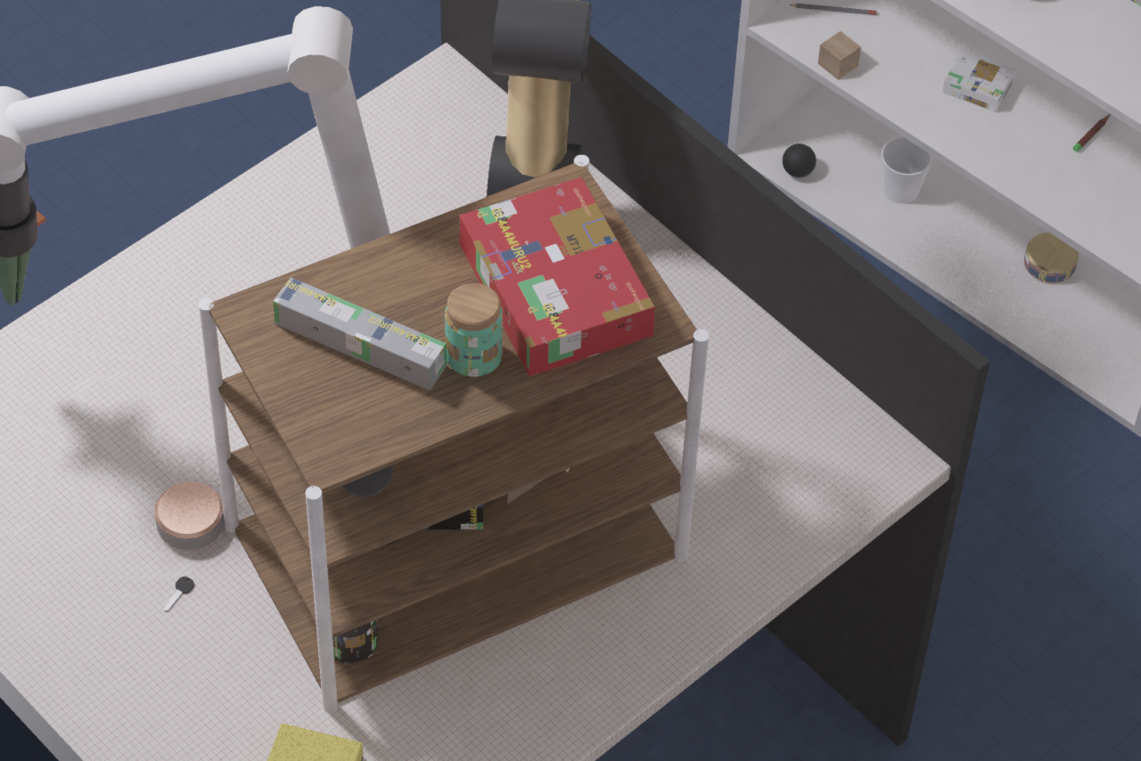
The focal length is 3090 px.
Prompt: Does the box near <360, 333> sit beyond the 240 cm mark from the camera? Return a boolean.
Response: true

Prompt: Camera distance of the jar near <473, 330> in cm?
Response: about 338 cm

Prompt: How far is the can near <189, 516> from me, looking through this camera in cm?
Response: about 384 cm

